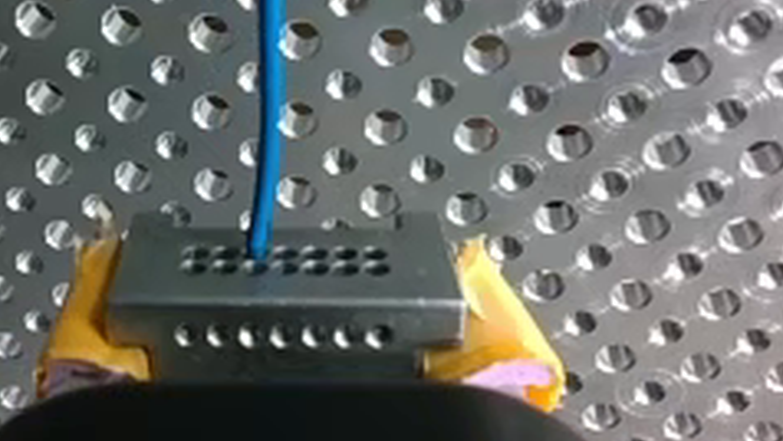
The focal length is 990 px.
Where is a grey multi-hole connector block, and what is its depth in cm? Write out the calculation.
Location: (327, 314)
Opposite edges: (110, 296), (462, 296)
Size in pixels = 462 - 110 = 352 px
Physical size ~ 4.0 cm
Distance = focal length * physical size / size in pixels = 990 * 4.0 / 352 = 11.2 cm
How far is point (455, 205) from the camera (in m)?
0.232
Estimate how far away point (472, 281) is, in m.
0.124
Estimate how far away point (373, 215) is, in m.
0.235
